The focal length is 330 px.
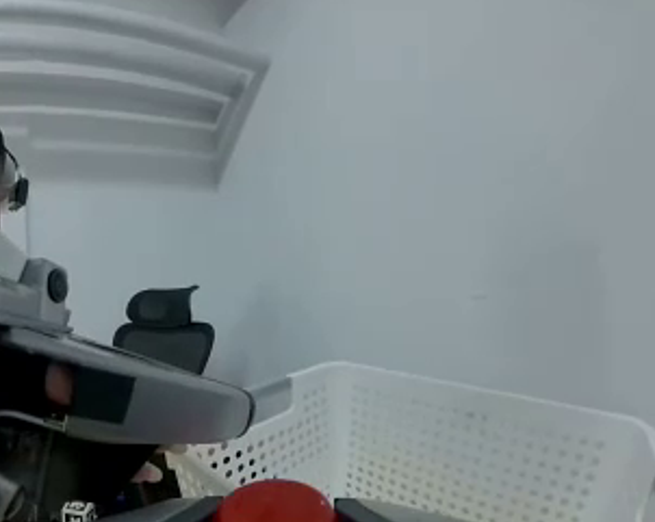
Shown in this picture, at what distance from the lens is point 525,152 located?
0.700m

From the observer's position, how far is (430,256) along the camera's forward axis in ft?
2.827

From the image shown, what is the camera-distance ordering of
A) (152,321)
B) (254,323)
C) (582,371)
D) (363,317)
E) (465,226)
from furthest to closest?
(254,323)
(152,321)
(363,317)
(465,226)
(582,371)

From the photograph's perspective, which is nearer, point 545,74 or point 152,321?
point 545,74

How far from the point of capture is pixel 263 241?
1.363 meters

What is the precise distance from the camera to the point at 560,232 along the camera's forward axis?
650 millimetres

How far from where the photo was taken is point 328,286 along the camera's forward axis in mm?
1114

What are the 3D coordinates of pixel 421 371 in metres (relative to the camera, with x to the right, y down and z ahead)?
(0.267, 0.297, 0.864)

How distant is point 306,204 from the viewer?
3.885ft

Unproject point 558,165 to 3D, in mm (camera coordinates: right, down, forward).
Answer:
(492, -220, 653)

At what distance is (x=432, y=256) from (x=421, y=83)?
471 millimetres

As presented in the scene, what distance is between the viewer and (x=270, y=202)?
132.7 centimetres

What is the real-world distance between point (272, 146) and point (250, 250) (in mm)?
446

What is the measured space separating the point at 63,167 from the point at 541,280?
1726 millimetres

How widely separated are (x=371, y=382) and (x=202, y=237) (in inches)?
55.67

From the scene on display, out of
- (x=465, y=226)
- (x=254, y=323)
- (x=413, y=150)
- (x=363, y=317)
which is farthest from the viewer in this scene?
(x=254, y=323)

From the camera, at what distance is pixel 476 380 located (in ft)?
2.482

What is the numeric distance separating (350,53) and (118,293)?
1.320 meters

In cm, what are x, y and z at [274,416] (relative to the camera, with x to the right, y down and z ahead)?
(-5.7, 17.0, 32.8)

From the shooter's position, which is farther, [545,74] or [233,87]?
[233,87]

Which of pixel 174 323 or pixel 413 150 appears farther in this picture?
pixel 174 323

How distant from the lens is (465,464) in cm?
29.7

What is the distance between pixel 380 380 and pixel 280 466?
15.8 centimetres
